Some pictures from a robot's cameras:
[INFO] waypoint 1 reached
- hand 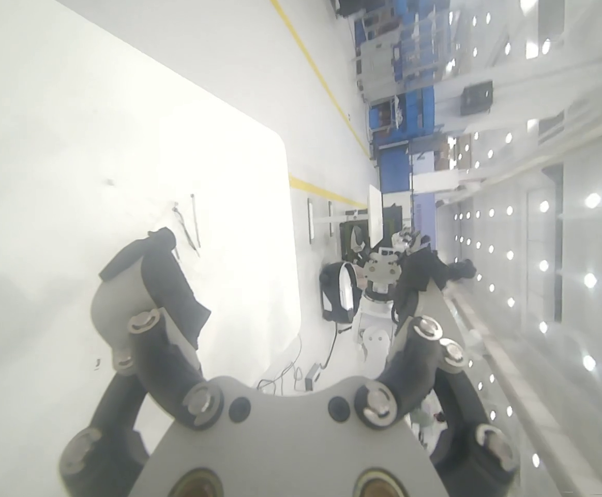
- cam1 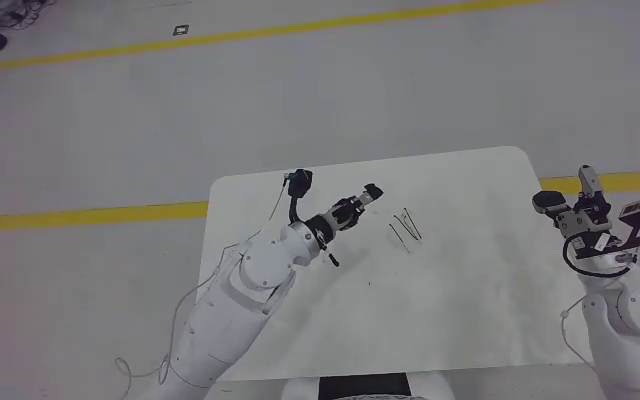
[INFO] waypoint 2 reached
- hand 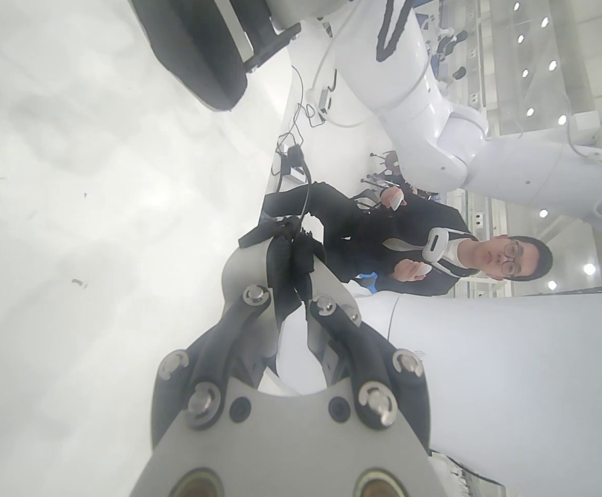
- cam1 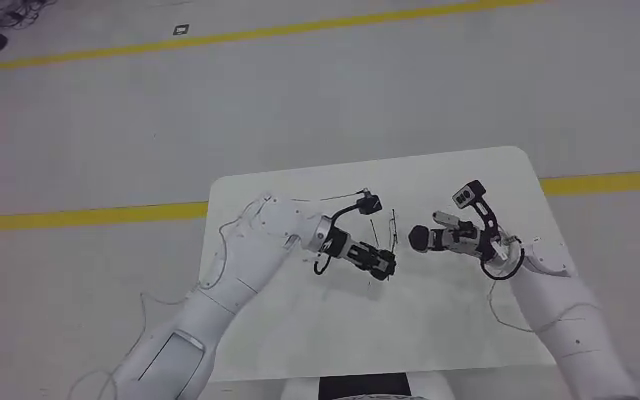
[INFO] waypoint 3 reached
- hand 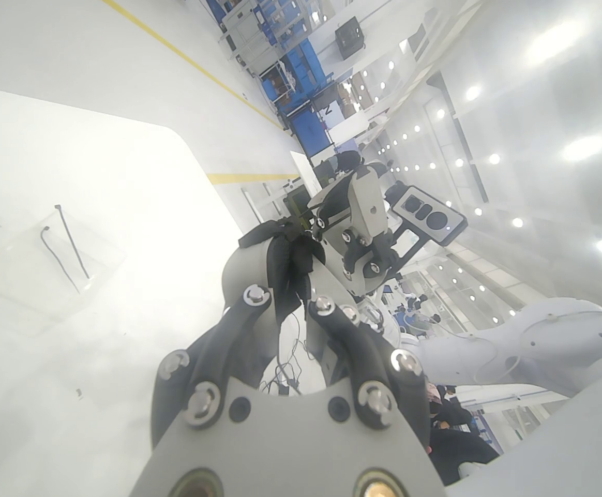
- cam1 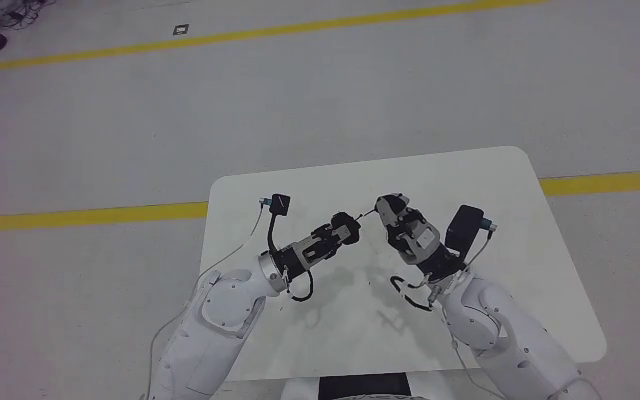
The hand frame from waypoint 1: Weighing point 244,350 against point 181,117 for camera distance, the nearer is point 181,117.
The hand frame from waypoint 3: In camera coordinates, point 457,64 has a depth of 199.5 inches.
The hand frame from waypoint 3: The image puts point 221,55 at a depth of 147.1 inches.
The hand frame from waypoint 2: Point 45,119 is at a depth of 6.9 inches.
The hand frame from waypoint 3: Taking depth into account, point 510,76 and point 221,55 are 207.0 inches apart.
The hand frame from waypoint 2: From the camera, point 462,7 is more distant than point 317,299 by 169.4 inches.
